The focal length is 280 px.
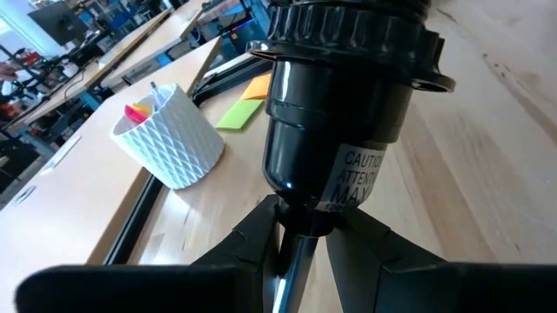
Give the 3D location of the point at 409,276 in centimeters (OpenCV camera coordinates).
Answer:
(2.2, 2.0, 4.8)

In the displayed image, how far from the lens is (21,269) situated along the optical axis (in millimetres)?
559

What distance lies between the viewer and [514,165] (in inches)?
8.92

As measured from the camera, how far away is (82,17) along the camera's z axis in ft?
12.531

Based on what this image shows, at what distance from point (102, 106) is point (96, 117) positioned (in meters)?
0.149

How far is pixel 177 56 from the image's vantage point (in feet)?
7.388

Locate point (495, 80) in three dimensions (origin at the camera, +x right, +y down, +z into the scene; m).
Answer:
(0.228, -0.083, 0.295)

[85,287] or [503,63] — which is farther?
[503,63]

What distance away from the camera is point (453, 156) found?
0.847 ft

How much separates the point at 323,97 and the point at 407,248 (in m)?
0.041

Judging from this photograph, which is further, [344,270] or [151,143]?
[151,143]

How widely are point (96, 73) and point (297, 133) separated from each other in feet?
9.042

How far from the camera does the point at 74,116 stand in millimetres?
3113

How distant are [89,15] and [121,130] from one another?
4654mm

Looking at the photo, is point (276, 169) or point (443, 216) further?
point (443, 216)

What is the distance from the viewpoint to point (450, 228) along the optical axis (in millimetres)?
217

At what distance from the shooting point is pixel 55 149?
9.907ft
